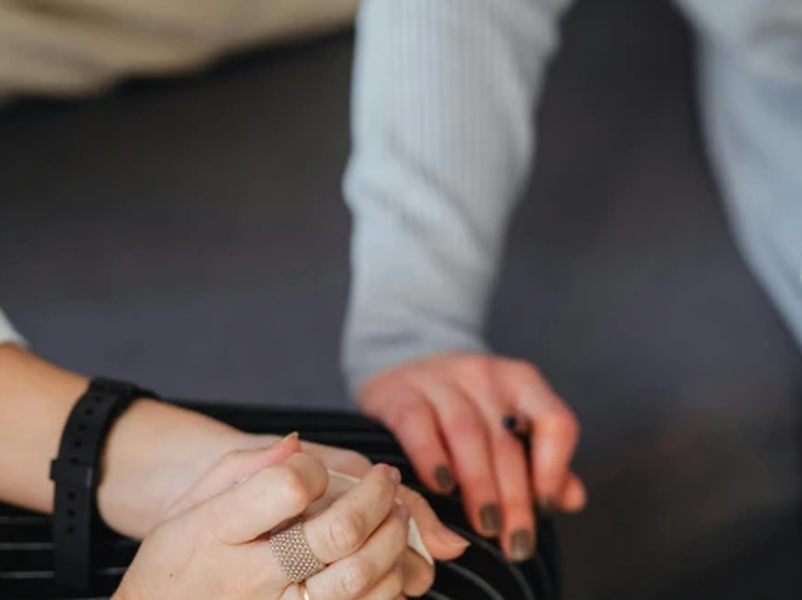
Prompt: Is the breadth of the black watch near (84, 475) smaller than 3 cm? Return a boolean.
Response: True

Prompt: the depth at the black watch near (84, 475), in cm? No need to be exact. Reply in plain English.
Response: Seen from the camera, the black watch near (84, 475) lies at a depth of 70 cm.

